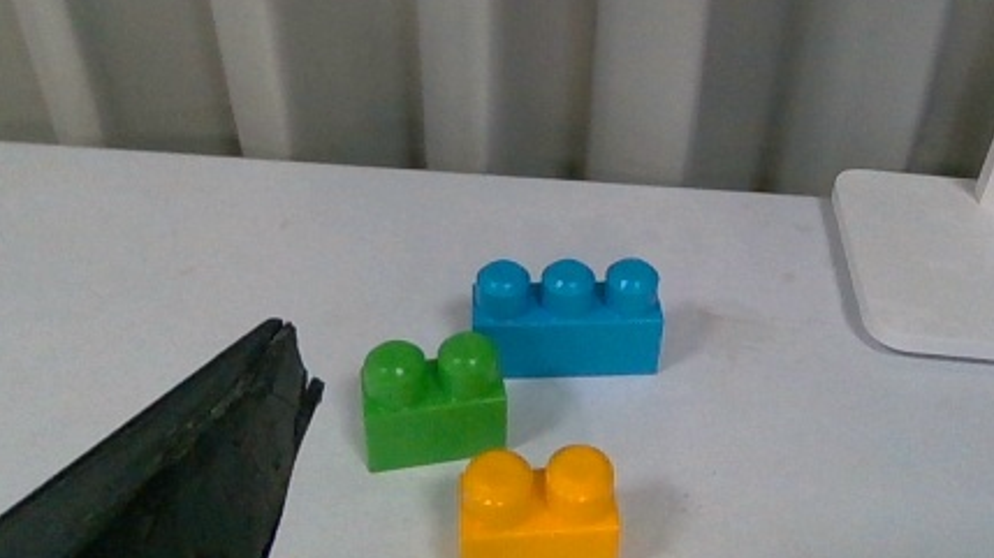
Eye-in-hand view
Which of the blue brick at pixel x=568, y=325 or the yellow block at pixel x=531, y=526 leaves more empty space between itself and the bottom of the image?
the blue brick
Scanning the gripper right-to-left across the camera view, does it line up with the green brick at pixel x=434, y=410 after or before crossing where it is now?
after
